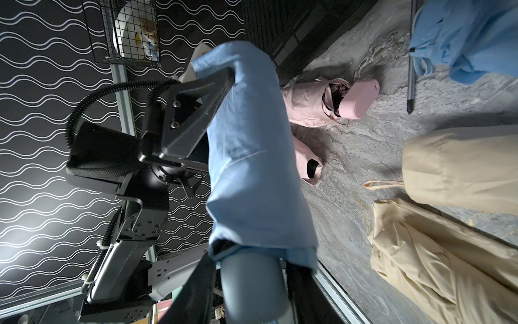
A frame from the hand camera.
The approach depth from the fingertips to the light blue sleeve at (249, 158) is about 2.5 centimetres.
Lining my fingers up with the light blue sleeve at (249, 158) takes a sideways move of 0.2 centimetres left.
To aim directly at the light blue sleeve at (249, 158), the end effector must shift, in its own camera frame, up.
